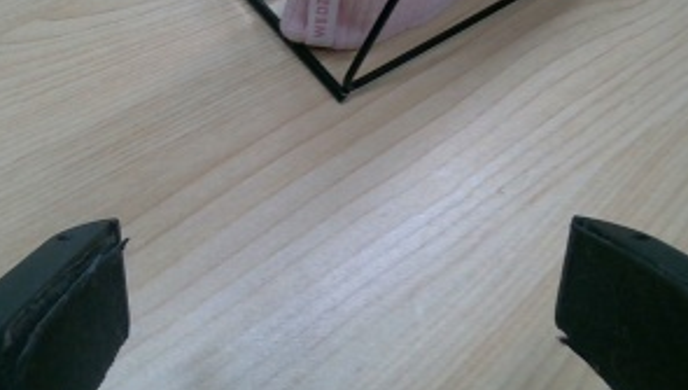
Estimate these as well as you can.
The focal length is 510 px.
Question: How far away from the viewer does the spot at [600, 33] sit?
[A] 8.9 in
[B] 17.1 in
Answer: A

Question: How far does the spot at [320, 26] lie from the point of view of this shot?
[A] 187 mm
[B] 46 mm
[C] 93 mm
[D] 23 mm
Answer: A

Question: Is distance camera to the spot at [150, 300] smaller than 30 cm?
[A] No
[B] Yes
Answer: B

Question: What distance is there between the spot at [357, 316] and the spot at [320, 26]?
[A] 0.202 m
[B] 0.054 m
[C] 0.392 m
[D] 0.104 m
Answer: D

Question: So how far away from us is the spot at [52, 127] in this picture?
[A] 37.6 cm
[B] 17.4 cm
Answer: B

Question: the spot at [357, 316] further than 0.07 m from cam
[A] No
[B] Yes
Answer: B

